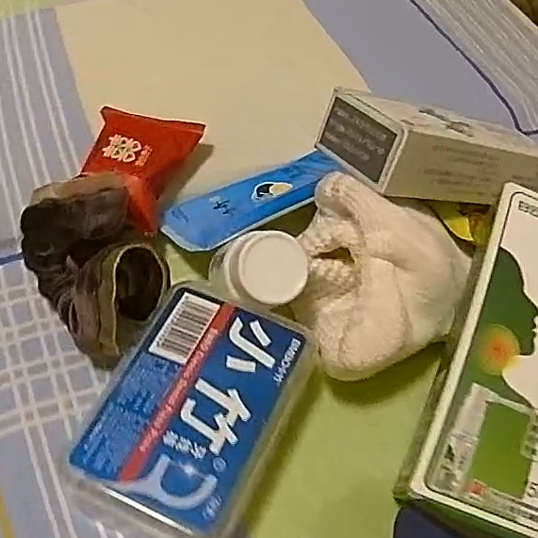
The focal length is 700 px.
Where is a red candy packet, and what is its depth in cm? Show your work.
Location: (146, 151)
Endpoints: (96, 139), (171, 176)
Size in pixels = sqrt((171 - 96)^2 + (176 - 139)^2) = 84 px
Physical size ≈ 3.5 cm
Distance from the camera = focal length * physical size / size in pixels = 700 * 3.5 / 84 = 29.2 cm
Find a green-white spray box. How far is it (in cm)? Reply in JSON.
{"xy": [513, 418], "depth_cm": 20.4}
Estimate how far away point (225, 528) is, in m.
0.203
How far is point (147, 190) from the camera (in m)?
0.278
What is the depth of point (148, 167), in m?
0.280
